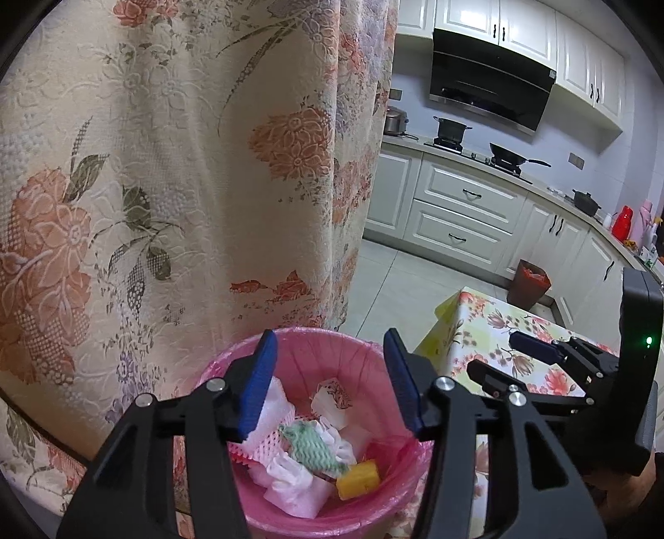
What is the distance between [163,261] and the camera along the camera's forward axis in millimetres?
152

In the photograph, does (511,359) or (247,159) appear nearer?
(247,159)

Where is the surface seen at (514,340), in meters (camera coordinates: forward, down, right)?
(0.187, 0.062, 0.171)

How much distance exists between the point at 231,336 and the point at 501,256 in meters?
1.77

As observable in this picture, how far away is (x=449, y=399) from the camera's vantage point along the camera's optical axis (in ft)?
0.21

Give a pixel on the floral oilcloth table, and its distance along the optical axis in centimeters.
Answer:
[490, 319], 44.4 centimeters

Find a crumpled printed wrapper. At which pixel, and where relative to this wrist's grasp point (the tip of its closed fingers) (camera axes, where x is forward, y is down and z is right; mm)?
(332, 400), offset (184, 137, 3)

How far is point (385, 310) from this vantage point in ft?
4.32

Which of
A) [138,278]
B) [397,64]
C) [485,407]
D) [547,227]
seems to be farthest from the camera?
[397,64]

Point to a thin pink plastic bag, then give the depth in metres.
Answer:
(291,344), 0.299 metres

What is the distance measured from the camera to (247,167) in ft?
0.61

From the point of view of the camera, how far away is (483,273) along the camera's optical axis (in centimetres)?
160.9

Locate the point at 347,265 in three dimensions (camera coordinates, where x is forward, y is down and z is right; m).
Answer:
(0.554, -0.015, 0.037)

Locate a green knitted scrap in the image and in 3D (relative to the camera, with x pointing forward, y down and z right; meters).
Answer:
[311, 450], at (0.247, 0.208, -0.022)

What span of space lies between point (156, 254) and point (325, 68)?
0.20 meters

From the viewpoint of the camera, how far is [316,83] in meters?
0.17

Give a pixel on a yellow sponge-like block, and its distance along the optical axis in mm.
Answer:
(358, 480), 210 mm

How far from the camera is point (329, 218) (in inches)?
10.71

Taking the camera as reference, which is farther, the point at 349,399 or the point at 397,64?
the point at 397,64

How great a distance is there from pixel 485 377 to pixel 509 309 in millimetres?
442

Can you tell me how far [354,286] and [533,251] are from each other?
1272mm

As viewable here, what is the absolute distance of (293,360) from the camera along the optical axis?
318mm
